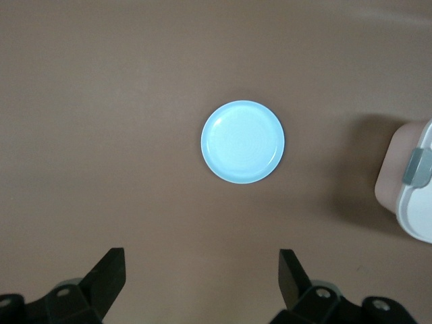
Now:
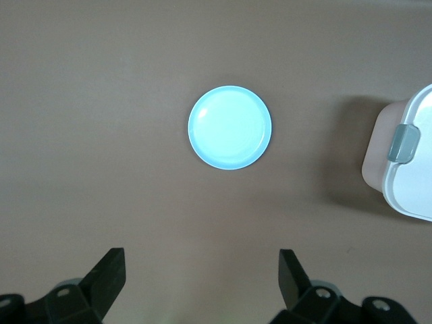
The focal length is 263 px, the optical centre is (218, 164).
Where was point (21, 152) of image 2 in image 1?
[39, 158]
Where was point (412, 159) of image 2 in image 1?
[427, 184]
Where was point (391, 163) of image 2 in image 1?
[406, 186]
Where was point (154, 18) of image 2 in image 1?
[172, 32]
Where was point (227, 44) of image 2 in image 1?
[243, 59]
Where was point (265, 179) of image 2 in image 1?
[276, 194]
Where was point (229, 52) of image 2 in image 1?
[244, 67]
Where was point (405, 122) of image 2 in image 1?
[421, 146]
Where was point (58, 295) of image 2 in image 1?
on the gripper
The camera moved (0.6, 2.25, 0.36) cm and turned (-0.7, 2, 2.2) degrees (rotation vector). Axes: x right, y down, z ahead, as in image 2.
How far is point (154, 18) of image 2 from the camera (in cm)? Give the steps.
Match in image 1: (172, 32)
Lens distortion: small
Without the rotation = (172, 32) rotated by (0.7, -2, -2.2) degrees = (157, 29)
Parallax in y = 29 − 18 = 11 px
Pixels from centre = 29 − 164 = -135 px
Depth = (focal length × move down − pixels from centre × move ahead) ÷ parallax = (263 × 2.25 − (-135) × 0.36) ÷ 11 = (591.75 − (-48.6)) ÷ 11 = 640.35 ÷ 11 = 58.2 cm
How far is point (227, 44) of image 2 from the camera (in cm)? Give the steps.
Match in image 1: (243, 59)
Lens distortion: small
Without the rotation = (243, 59) rotated by (0.7, -2, -2.2) degrees = (230, 55)
Parallax in y = 55 − 44 = 11 px
Pixels from centre = 55 − 164 = -109 px
Depth = (focal length × move down − pixels from centre × move ahead) ÷ parallax = (263 × 2.25 − (-109) × 0.36) ÷ 11 = (591.75 − (-39.24)) ÷ 11 = 630.99 ÷ 11 = 57.4 cm
